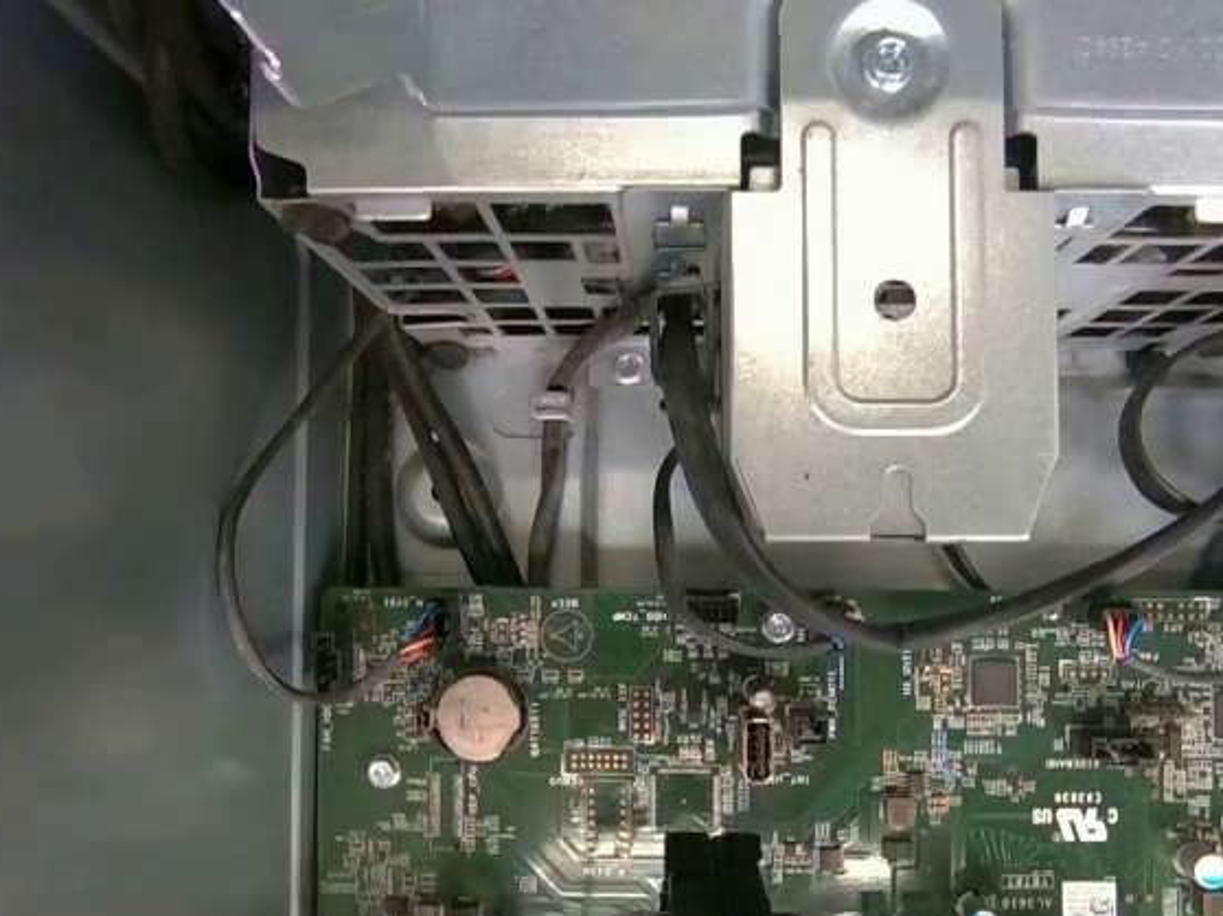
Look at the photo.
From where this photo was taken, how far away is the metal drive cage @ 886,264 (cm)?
About 12.8 cm

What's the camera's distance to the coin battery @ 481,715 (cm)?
About 20.3 cm

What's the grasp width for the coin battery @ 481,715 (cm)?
About 2.3 cm

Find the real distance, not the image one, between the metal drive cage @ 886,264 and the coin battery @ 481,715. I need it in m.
About 0.134 m

